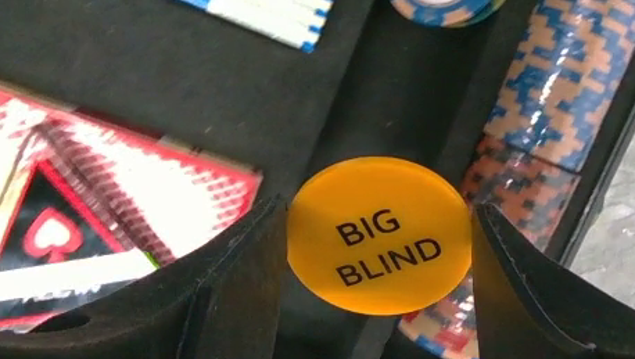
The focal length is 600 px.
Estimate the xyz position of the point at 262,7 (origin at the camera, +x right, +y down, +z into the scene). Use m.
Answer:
(-0.016, -0.050, 0.177)

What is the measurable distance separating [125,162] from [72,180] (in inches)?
0.58

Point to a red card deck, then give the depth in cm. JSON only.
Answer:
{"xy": [54, 190], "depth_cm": 18.2}

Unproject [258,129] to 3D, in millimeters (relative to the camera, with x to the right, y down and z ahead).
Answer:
(-18, -16, 195)

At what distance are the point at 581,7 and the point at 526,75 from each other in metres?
0.028

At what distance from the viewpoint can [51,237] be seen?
0.186 metres

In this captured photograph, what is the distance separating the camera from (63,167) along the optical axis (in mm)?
182

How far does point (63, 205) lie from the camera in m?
0.184

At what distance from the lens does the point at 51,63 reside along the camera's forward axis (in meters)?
0.186

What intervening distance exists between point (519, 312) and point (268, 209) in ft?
0.224

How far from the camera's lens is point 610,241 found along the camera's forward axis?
10.92 inches

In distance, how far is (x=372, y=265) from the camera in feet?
0.509

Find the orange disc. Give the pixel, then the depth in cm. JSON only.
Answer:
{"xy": [381, 234], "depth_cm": 15.0}

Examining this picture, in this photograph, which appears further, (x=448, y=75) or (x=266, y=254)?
(x=448, y=75)

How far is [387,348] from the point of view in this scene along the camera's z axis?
23.4 cm

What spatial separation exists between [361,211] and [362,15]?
2.86 inches

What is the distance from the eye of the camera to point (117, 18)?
18.3 cm

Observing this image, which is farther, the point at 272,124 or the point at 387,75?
the point at 387,75

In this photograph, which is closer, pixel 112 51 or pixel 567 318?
pixel 567 318
